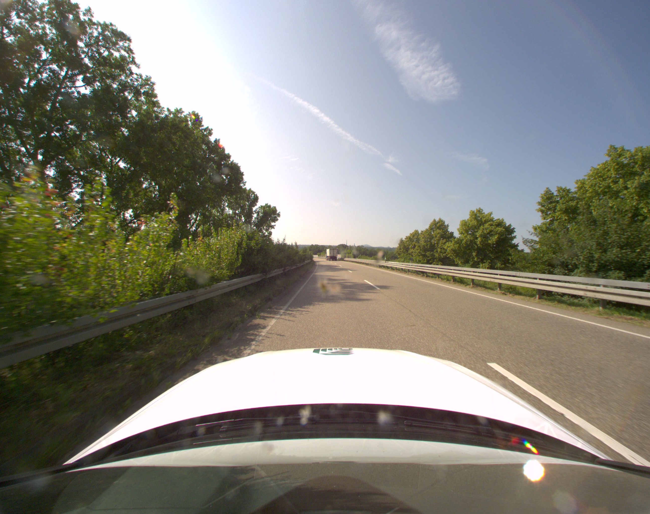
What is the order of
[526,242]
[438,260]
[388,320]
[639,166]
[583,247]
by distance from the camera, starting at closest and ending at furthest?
1. [388,320]
2. [583,247]
3. [526,242]
4. [639,166]
5. [438,260]

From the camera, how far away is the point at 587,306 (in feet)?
23.7

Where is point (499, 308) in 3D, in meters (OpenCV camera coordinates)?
(4.87, 1.48, 6.97)

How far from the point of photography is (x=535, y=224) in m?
17.4

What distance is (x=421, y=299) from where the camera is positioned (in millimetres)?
8475

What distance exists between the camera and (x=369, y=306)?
7208 mm

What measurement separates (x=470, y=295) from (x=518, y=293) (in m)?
2.50

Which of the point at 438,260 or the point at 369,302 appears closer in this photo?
the point at 369,302

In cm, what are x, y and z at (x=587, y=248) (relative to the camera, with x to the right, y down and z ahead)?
(953, -27, 899)

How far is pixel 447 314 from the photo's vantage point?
622 cm

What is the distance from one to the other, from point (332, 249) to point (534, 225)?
188 feet

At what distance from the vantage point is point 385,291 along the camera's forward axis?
410 inches

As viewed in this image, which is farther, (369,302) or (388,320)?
(369,302)

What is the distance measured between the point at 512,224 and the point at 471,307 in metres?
27.0

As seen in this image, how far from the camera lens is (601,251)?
8314 mm

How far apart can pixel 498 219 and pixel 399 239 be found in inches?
1310

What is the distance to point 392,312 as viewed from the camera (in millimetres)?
6534

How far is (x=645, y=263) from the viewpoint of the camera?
764 cm

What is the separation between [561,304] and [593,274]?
1730 mm

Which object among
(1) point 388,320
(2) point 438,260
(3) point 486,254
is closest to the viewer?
(1) point 388,320

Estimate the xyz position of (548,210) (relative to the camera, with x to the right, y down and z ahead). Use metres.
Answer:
(15.22, -3.09, 16.91)

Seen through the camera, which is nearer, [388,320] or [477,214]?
[388,320]

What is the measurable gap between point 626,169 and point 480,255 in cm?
1398
